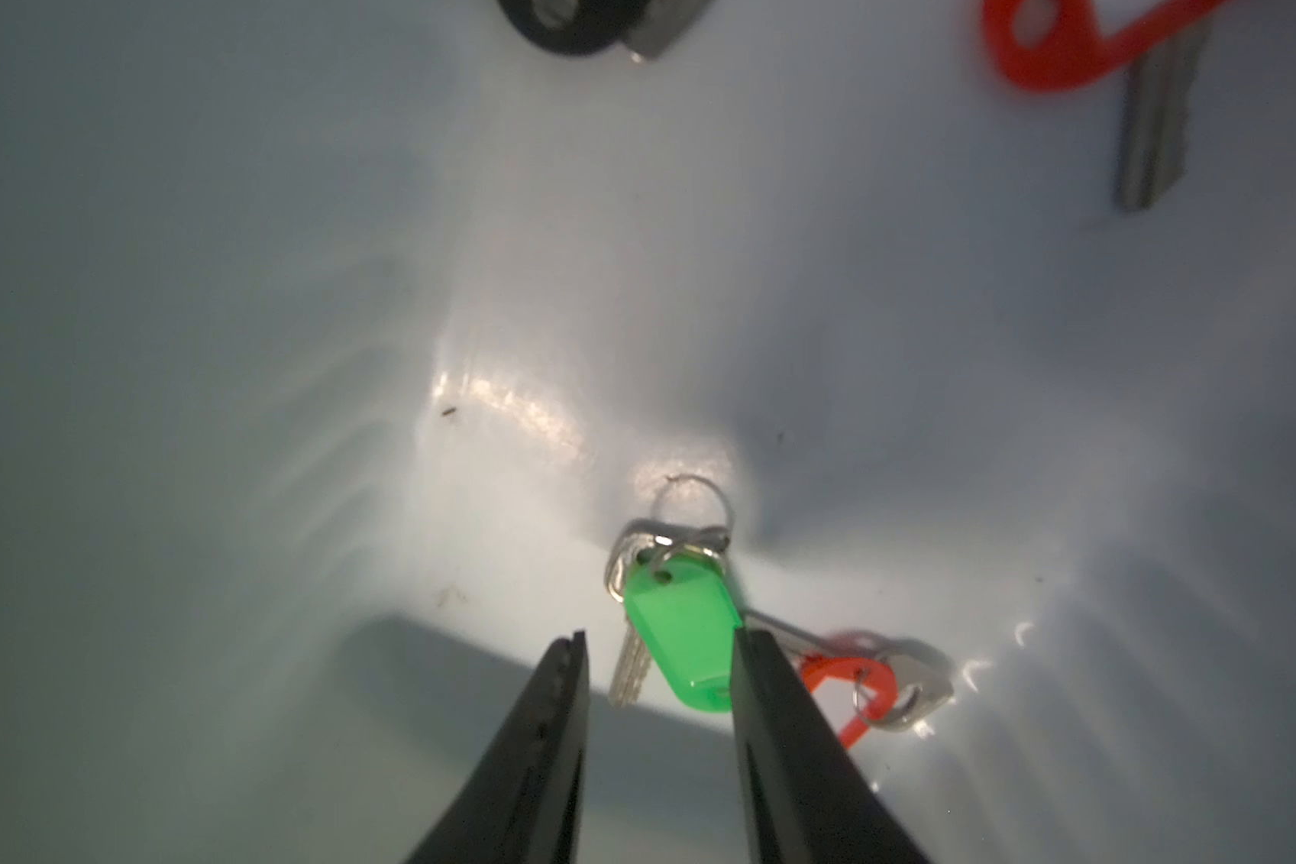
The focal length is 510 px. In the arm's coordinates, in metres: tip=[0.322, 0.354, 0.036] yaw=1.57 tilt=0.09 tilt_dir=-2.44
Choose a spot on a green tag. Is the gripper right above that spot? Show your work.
Green tag: pixel (679, 604)
Going straight down, the gripper lands at: (654, 631)
Gap right in the picture ≈ 0.005 m
Gap up in the picture ≈ 0.007 m
Picture right, in the arm's axes = (cos(yaw), sin(yaw)) = (cos(1.57), sin(1.57)) = (0.001, 1.000)
Picture up, in the arm's axes = (-sin(yaw), cos(yaw)) = (-1.000, 0.001)
Move = gap right × picture right + gap up × picture up = 0.005 × (0.001, 1.000) + 0.007 × (-1.000, 0.001) = (-0.007, 0.005) m
New position = tip + move = (0.322, 0.354) + (-0.007, 0.005) = (0.315, 0.359) m
Length of the move = √((-0.007)² + 0.005²) = 0.009 m
Lined up (within 0.02 m)? 0.009 < 0.02, so yes
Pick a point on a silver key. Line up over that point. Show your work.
Silver key: pixel (1163, 72)
Going straight down, the gripper lands at: (654, 631)
Gap right in the picture ≈ 0.069 m
Gap up in the picture ≈ 0.095 m
Picture right, in the arm's axes = (cos(yaw), sin(yaw)) = (cos(1.57), sin(1.57)) = (0.001, 1.000)
Picture up, in the arm's axes = (-sin(yaw), cos(yaw)) = (-1.000, 0.001)
Move = gap right × picture right + gap up × picture up = 0.069 × (0.001, 1.000) + 0.095 × (-1.000, 0.001) = (-0.095, 0.069) m
New position = tip + move = (0.322, 0.354) + (-0.095, 0.069) = (0.227, 0.423) m
Length of the move = √((-0.095)² + 0.069²) = 0.117 m
Lined up to begin with (within 0.02 m)? 0.117 ≥ 0.02, so no
